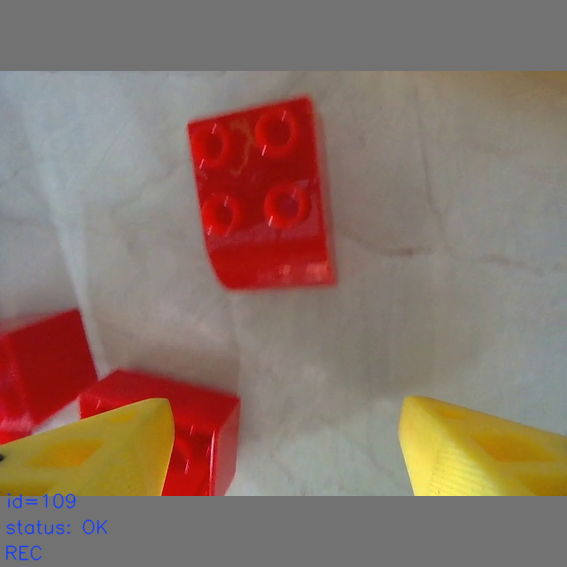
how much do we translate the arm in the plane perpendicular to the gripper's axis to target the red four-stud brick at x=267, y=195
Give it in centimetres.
0.4 cm left, 5.6 cm up.
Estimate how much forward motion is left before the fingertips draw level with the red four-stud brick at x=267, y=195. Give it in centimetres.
Approx. 1.3 cm.
